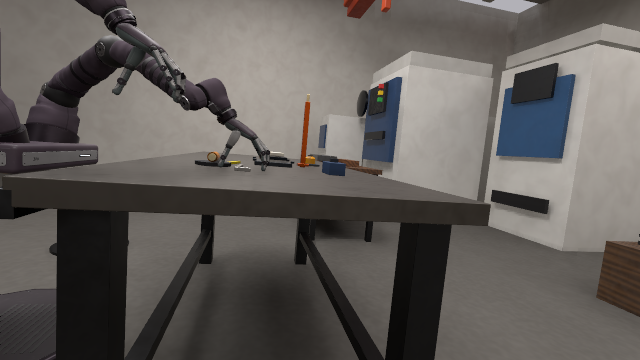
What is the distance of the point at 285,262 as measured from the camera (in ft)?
8.346

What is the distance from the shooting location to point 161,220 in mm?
3491

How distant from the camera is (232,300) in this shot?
185.3cm

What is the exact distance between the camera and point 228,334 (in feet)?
4.987

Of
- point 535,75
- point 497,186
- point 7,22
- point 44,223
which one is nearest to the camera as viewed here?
point 44,223

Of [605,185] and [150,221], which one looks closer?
[150,221]

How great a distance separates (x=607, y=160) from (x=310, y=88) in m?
5.879

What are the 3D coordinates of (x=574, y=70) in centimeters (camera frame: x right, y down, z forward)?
(303.6, -130.6, 369.4)

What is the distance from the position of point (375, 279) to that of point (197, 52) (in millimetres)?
6892

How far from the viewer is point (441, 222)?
2.163 feet

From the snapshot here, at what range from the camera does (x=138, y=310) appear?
1.659 metres

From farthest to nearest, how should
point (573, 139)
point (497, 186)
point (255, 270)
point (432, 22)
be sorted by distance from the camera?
point (432, 22), point (497, 186), point (573, 139), point (255, 270)

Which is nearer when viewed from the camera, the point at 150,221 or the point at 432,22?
the point at 150,221

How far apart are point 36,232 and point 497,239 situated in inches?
195.84

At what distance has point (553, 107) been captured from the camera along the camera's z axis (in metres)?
3.859

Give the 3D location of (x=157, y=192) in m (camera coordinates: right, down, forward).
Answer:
(-0.281, 0.022, 0.536)

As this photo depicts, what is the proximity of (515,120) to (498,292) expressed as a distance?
3055 millimetres

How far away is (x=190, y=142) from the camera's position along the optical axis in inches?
289.26

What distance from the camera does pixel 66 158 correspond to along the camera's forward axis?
1019 millimetres

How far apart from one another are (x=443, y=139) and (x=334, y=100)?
144.70 inches

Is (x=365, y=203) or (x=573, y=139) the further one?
(x=573, y=139)

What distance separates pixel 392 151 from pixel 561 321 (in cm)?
333.7

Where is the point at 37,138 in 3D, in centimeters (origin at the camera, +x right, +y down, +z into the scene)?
(-95.0, -14.0, 104.1)
